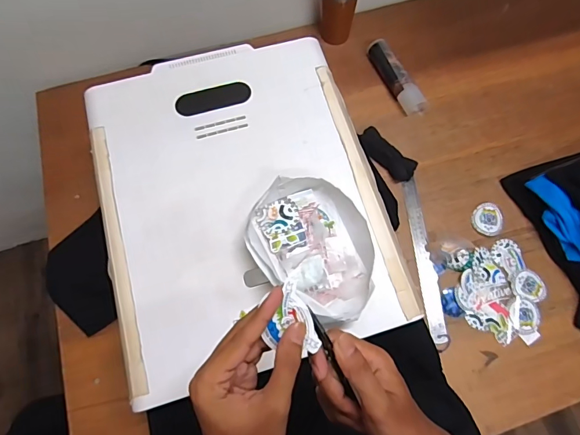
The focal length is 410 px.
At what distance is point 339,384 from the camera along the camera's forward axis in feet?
1.149

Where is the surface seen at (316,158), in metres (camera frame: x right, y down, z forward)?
(0.043, -0.092, 0.625)

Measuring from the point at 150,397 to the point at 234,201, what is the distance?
278 millimetres

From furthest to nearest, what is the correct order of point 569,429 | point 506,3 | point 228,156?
point 569,429 → point 506,3 → point 228,156

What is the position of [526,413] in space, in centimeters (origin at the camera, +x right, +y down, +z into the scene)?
(39.0, 32.3, 65.7)

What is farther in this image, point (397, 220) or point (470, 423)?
point (397, 220)

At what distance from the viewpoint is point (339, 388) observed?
1.147 ft

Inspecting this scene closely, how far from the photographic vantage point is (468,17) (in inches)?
36.11

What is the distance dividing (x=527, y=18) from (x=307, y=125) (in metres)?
0.676

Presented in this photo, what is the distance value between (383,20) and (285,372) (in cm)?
85.0

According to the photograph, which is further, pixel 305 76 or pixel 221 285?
pixel 305 76

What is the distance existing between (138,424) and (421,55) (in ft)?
2.975

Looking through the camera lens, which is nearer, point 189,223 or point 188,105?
point 189,223

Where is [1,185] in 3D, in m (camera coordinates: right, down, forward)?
(-1.094, -0.123, 1.596)

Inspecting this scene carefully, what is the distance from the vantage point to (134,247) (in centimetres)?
58.1

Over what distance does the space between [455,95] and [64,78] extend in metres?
0.864

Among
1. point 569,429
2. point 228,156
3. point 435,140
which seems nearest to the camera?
point 228,156

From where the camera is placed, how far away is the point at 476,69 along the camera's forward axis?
2.876 feet

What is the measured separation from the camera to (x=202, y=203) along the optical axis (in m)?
0.593

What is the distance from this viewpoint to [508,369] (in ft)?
2.226

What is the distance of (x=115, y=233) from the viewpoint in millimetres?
597

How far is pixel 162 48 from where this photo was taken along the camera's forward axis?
956 millimetres

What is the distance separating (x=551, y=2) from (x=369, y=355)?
3.383ft
